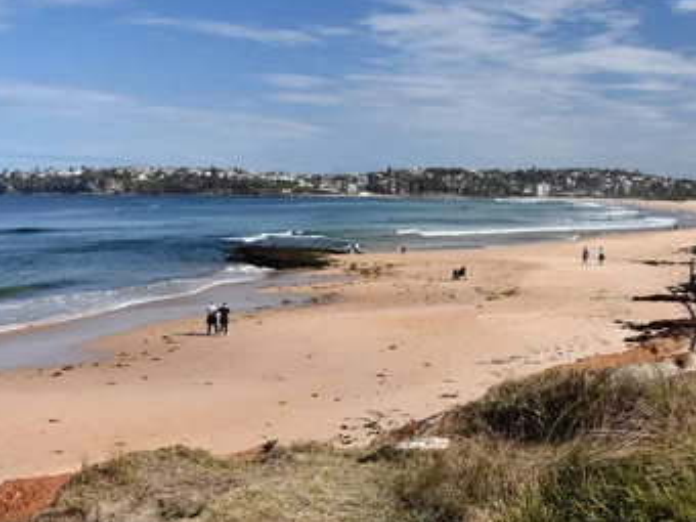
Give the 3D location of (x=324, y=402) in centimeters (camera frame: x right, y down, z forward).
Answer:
(-43, 264, 1624)

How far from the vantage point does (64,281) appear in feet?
130

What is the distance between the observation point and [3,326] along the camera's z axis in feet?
88.7

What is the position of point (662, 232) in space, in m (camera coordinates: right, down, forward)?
(27.74, -2.50, 73.94)

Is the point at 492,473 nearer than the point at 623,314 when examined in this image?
Yes

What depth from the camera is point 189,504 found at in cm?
761

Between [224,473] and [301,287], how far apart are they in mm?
29380

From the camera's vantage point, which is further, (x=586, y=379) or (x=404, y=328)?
(x=404, y=328)

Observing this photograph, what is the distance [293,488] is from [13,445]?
809cm

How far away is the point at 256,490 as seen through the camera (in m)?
7.57

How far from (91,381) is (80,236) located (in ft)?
182

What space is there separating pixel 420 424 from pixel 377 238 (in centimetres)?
5946

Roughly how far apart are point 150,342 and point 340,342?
520 cm

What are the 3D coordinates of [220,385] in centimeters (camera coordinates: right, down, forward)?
(-265, 260, 1821)

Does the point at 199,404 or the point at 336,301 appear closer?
the point at 199,404

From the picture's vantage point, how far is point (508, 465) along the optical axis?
23.4ft

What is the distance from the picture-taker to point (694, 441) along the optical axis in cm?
691

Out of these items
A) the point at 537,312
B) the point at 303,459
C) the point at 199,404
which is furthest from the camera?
the point at 537,312

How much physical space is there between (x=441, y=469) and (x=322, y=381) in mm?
10907

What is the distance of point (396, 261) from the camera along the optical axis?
48984 mm

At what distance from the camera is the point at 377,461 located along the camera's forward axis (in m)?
8.85

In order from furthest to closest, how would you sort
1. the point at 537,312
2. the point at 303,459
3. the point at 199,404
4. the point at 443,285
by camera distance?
1. the point at 443,285
2. the point at 537,312
3. the point at 199,404
4. the point at 303,459

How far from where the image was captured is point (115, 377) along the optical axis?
19.3 m
